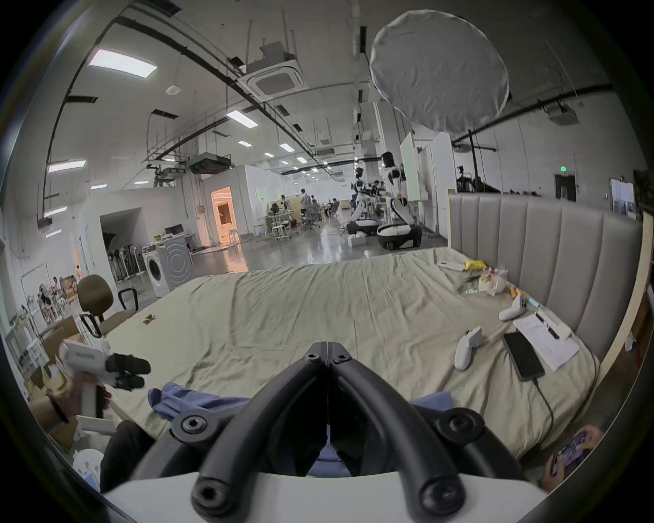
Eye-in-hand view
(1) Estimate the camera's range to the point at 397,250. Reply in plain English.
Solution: Roughly 9ft from the viewpoint.
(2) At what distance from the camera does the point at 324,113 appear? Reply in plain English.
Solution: Estimated at 21ft.
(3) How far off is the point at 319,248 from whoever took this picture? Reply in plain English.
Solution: That's 13ft.
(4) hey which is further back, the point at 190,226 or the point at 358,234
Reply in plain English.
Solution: I'd go with the point at 190,226.
